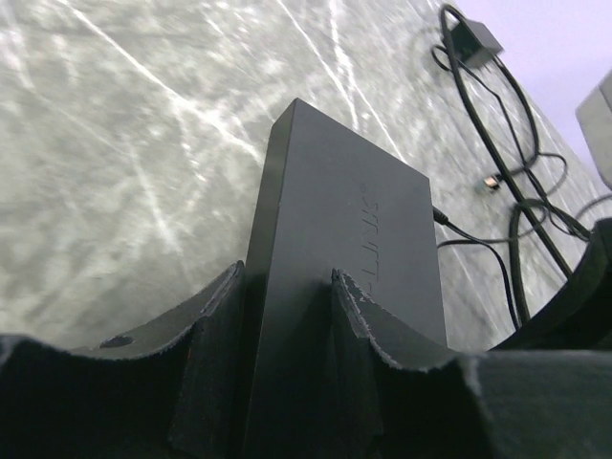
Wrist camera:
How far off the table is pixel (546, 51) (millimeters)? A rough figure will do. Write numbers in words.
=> forty-four millimetres
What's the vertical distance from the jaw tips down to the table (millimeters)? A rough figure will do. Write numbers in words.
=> twenty millimetres
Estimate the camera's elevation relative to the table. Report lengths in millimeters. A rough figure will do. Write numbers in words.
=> one hundred forty millimetres
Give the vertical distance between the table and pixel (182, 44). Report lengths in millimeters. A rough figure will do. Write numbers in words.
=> zero millimetres
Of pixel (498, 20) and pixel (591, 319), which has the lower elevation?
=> pixel (498, 20)
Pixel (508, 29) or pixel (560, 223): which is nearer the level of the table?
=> pixel (560, 223)
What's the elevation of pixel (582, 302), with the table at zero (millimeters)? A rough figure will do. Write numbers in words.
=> eighty-four millimetres
